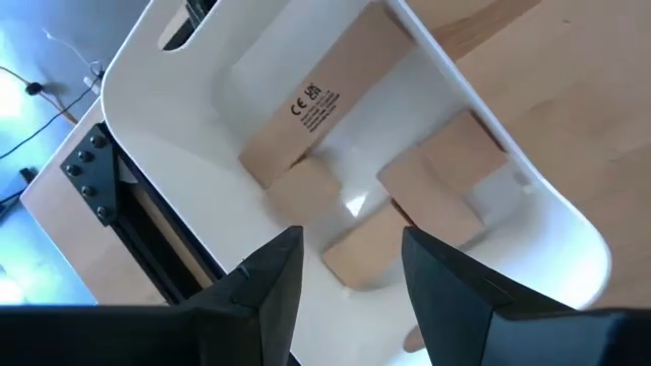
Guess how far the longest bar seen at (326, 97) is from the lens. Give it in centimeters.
18.8cm

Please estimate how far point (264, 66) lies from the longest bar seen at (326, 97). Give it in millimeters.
51mm

